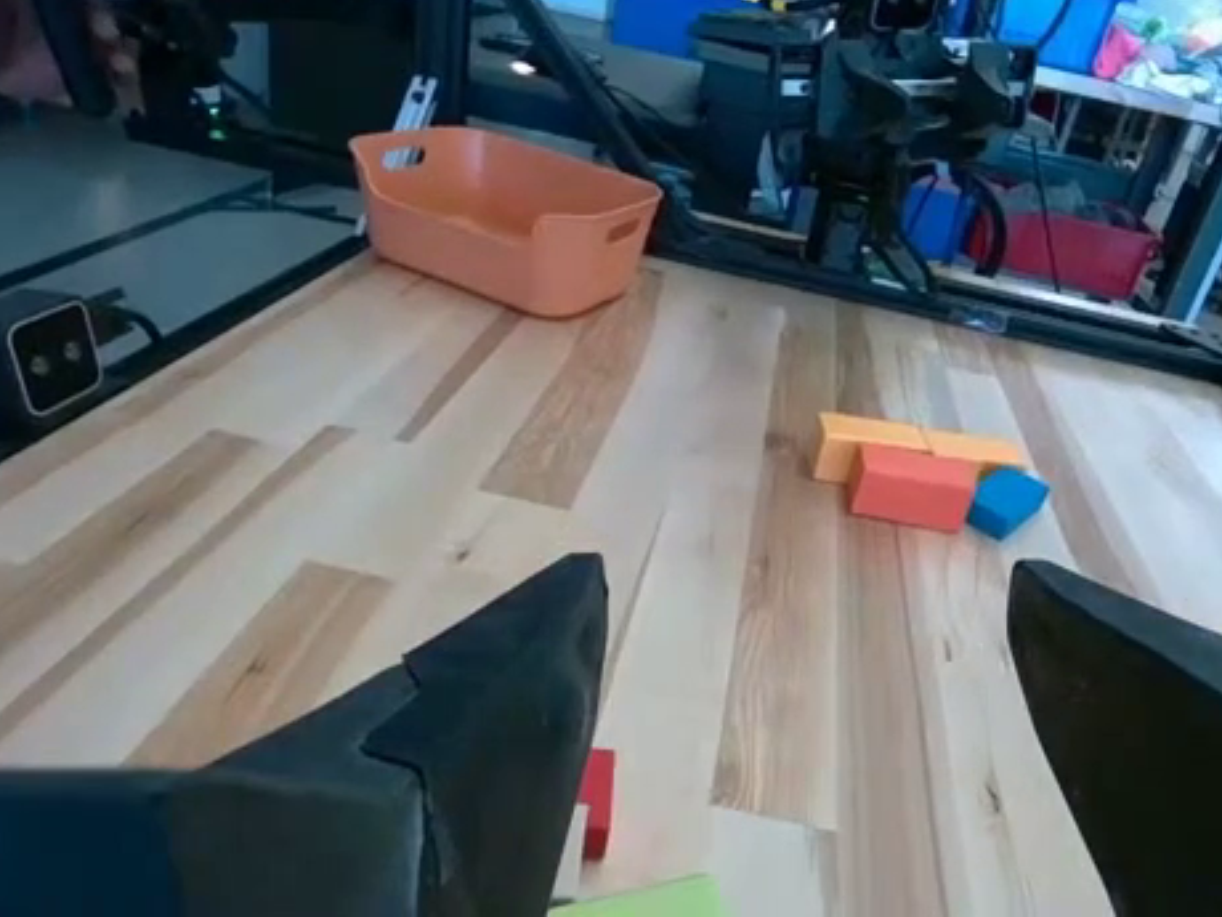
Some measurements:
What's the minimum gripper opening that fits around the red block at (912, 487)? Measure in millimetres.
37 millimetres
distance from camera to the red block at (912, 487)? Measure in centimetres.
45.2 centimetres
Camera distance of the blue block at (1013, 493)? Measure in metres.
0.484 metres
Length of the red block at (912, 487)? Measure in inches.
2.5 inches
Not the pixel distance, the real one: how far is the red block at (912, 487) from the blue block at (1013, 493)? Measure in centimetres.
7.1 centimetres
